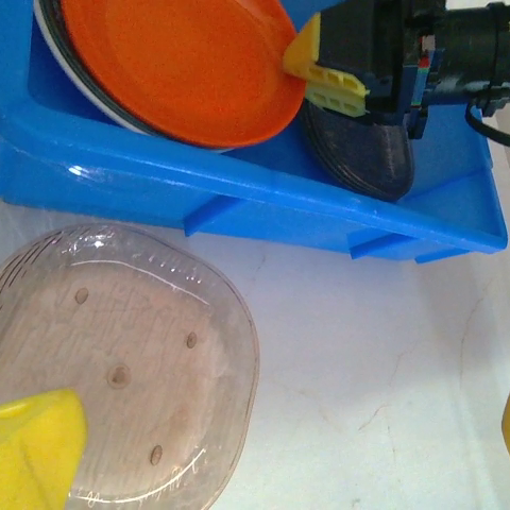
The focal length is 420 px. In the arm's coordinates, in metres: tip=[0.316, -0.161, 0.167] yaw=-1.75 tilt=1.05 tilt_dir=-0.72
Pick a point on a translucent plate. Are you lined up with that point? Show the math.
Translucent plate: at (102, 312)
Going straight down, the gripper lands at: (85, 418)
Error right in the picture ≈ 0.000 m
Error up in the picture ≈ 0.051 m
Picture right, in the arm's axes = (cos(yaw), sin(yaw)) = (cos(-1.75), sin(-1.75)) = (-0.178, -0.984)
Picture up, in the arm's axes = (-sin(yaw), cos(yaw)) = (0.984, -0.178)
Move = error right * picture right + error up * picture up = 0.000 * (-0.178, -0.984) + 0.051 * (0.984, -0.178) = (0.050, -0.009) m
Goal = tip + move = (0.316, -0.161) + (0.050, -0.009) = (0.366, -0.170) m
Length of the move = sqrt(0.050^2 + (-0.009)^2) = 0.051 m
Lined up (within 0.02 m)? 0.051 >= 0.02, so no
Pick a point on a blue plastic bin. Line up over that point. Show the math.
Blue plastic bin: at (63, 158)
Going straight down, the gripper lands at: (85, 418)
Error right in the picture ≈ -0.047 m
Error up in the picture ≈ 0.077 m
Picture right, in the arm's axes = (cos(yaw), sin(yaw)) = (cos(-1.75), sin(-1.75)) = (-0.178, -0.984)
Picture up, in the arm's axes = (-sin(yaw), cos(yaw)) = (0.984, -0.178)
Move = error right * picture right + error up * picture up = -0.047 * (-0.178, -0.984) + 0.077 * (0.984, -0.178) = (0.084, 0.033) m
Goal = tip + move = (0.316, -0.161) + (0.084, 0.033) = (0.400, -0.128) m
Length of the move = sqrt(0.084^2 + 0.033^2) = 0.090 m
Lined up before the move (within 0.02 m)? 0.090 >= 0.02, so no
